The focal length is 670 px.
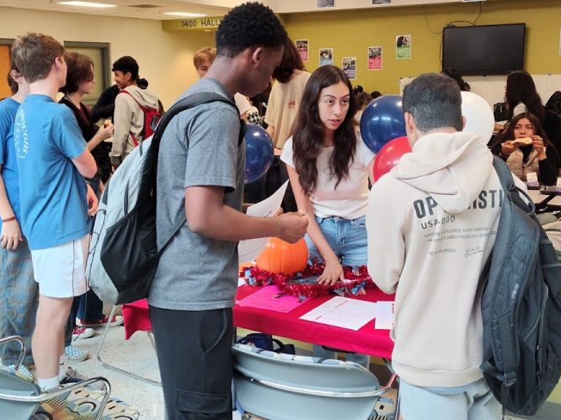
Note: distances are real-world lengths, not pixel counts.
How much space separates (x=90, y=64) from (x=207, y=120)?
260cm

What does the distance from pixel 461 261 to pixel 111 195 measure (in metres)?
0.89

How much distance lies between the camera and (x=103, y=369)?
3.52m

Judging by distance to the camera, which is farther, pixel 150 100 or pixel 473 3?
pixel 473 3

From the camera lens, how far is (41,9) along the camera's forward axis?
36.9 ft

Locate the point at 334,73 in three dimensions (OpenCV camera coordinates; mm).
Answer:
(215, -551, 2671)

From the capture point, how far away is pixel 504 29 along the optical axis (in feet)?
35.4

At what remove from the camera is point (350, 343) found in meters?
2.08

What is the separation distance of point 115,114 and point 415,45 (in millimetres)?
8105

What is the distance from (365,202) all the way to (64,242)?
1278 millimetres

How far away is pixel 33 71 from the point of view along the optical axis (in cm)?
273

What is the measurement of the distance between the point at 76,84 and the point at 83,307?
1.37 m

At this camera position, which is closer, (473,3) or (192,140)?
(192,140)

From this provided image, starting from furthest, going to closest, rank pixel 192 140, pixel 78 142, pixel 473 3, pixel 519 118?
pixel 473 3, pixel 519 118, pixel 78 142, pixel 192 140

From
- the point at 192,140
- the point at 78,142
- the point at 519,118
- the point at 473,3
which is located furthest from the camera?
the point at 473,3

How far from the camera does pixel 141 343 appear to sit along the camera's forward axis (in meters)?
3.88

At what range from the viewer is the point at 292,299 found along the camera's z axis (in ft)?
7.85

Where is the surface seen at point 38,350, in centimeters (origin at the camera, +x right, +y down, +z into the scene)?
(-105, 61, 288)

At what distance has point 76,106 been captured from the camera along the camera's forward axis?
13.1ft

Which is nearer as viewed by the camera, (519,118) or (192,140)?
(192,140)

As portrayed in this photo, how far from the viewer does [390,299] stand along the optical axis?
7.94ft

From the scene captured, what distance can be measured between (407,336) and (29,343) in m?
2.25

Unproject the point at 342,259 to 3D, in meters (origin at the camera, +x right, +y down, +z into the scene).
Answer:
(0.26, 0.21, 2.82)
